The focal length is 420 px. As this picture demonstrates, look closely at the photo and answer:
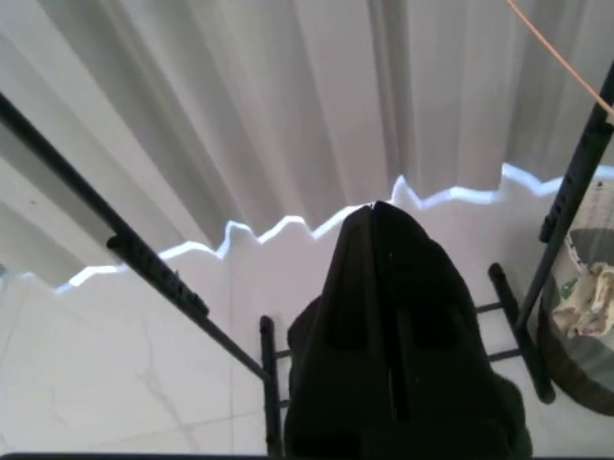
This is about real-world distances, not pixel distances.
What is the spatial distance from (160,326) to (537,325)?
113.9 centimetres

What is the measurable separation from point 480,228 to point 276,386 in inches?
31.64

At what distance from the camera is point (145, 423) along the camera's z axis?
1223mm

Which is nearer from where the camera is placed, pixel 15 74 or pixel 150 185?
pixel 15 74

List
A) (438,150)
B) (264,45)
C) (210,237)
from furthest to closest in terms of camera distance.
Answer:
1. (210,237)
2. (438,150)
3. (264,45)

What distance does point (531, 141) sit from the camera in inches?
46.35

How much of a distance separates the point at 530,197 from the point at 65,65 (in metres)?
1.339

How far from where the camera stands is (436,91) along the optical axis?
3.189 feet

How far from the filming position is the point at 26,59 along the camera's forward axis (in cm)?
87.6

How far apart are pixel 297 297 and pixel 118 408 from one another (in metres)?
0.623

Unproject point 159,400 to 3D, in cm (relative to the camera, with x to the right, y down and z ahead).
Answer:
(-43.4, 50.7, 125.2)

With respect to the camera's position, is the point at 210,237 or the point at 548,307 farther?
the point at 210,237

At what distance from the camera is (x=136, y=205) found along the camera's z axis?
4.197 feet

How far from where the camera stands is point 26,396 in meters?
1.358

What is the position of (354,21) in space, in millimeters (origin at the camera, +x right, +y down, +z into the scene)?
(100, -430, 846)

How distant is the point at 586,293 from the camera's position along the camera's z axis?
66.0 centimetres

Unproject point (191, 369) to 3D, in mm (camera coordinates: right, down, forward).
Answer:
(-349, 427, 1282)

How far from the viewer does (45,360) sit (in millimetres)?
1407

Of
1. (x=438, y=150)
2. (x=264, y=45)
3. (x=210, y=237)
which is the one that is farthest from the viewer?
(x=210, y=237)

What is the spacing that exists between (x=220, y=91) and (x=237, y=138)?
0.158 meters

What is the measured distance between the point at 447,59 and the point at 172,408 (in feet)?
3.910

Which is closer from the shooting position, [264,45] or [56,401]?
[264,45]

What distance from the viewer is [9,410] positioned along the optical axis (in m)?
1.345
